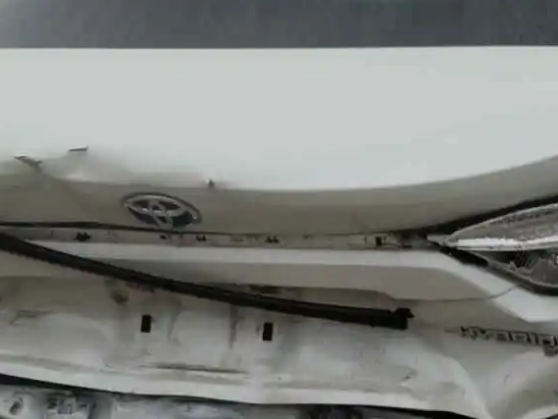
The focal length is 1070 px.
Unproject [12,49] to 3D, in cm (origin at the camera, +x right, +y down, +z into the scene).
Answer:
(-59, -35, 245)

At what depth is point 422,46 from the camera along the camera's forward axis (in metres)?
2.20

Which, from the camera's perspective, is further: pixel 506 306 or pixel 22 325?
pixel 22 325

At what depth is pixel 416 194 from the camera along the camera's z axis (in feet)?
5.02

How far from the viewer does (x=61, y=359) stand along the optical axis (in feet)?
6.12

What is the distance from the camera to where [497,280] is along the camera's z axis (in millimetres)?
1585

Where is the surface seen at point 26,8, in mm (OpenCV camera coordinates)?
(-603, -478, 2677)

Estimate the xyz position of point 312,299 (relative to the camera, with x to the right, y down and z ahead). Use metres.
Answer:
(0.05, 0.14, 1.70)

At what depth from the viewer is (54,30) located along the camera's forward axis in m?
2.54

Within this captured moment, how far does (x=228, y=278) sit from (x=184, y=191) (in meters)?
0.17

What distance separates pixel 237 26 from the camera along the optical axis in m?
2.42

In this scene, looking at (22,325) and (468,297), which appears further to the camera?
(22,325)

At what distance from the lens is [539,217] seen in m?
1.56

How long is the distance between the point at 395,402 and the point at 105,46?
3.75 feet

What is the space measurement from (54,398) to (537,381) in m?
0.85

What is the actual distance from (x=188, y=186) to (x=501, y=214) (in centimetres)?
46

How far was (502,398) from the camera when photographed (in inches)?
64.3

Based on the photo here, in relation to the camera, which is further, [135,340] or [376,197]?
[135,340]

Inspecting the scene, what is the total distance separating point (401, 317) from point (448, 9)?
0.91 meters

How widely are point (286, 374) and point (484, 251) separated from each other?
396 mm

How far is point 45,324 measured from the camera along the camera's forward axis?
1.87 meters
